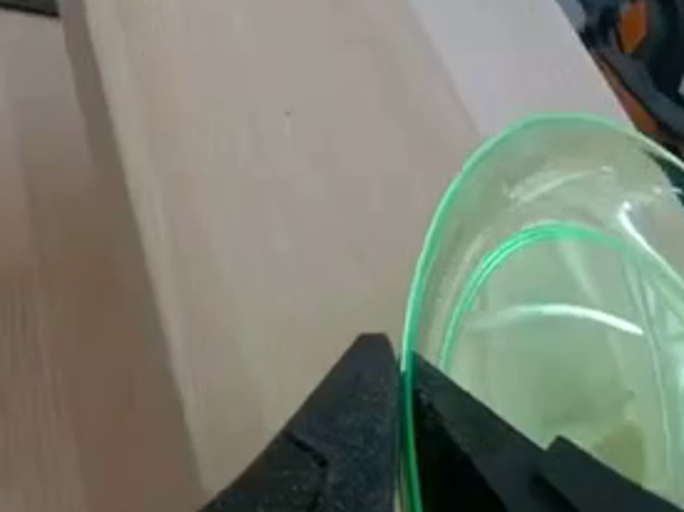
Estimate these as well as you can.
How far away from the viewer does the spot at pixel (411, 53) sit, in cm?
roughly 21.4 centimetres
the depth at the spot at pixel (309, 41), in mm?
roughly 190 millimetres
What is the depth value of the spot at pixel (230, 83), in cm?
roughly 16.5 centimetres
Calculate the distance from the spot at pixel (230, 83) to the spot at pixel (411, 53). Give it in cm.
roughly 6.7 centimetres
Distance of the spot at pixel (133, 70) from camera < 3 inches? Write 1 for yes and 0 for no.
0
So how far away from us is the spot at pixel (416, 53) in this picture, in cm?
roughly 21.6 centimetres
